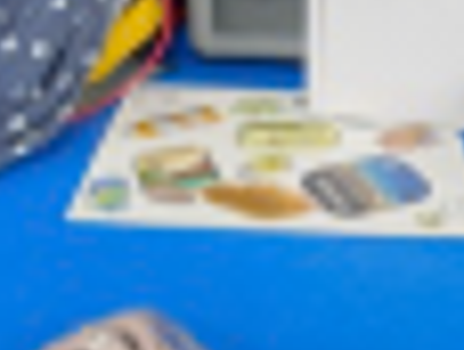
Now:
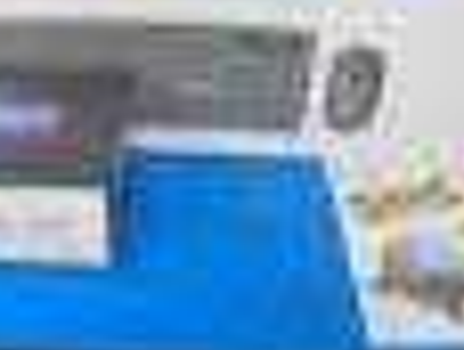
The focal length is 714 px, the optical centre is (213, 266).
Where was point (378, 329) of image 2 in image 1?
out of view
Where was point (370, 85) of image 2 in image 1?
out of view
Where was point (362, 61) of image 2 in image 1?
out of view
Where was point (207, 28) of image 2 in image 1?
out of view
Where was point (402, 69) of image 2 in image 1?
out of view
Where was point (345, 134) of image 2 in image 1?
out of view
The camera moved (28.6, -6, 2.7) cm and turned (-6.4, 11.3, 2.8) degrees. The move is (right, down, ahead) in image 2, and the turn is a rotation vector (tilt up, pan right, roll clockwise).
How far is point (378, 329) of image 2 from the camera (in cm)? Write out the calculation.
Match in image 1: out of view, so can't triangulate
Estimated depth ~ 32.2 cm
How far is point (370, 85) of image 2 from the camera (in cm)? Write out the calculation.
Match in image 1: out of view, so can't triangulate
Estimated depth ~ 37.2 cm
